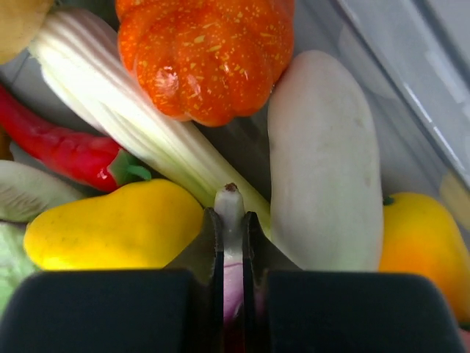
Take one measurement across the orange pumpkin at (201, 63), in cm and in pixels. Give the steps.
Actual span ≈ 7.1 cm
Edge pixels: (123, 63), (288, 63)
Span in pixels = 288 - 123 = 165 px
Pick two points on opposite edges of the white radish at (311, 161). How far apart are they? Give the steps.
Actual span ≈ 5.2 cm
Edge pixels: (270, 163), (379, 160)
Span in pixels = √((379 - 270)² + (163 - 160)²) = 109 px
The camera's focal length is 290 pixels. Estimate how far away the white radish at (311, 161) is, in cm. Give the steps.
Distance = focal length · actual span / span in pixels = 290 · 5.2 / 109 = 13.8 cm
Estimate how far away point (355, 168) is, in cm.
12.7
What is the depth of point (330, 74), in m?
0.133
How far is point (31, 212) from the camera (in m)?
0.168
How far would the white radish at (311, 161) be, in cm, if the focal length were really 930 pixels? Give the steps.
Distance = focal length · actual span / span in pixels = 930 · 5.2 / 109 = 44.4 cm
